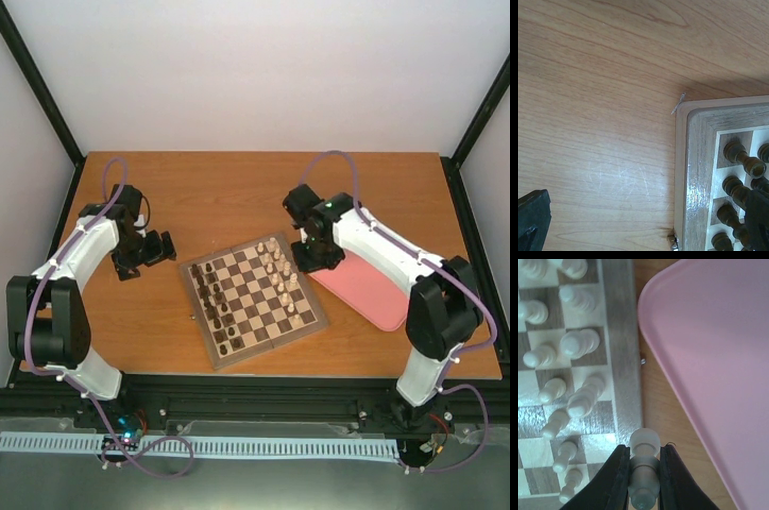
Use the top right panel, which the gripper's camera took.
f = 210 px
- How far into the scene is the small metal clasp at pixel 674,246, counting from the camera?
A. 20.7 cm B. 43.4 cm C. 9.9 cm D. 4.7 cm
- A
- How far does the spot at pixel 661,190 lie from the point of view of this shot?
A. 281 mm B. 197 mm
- B
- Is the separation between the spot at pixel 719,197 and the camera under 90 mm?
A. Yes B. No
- B
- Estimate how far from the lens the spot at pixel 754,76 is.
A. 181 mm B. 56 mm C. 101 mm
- A
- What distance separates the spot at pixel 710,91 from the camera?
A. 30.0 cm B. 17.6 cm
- B
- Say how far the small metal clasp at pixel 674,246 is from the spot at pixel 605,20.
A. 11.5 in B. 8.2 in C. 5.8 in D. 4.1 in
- B
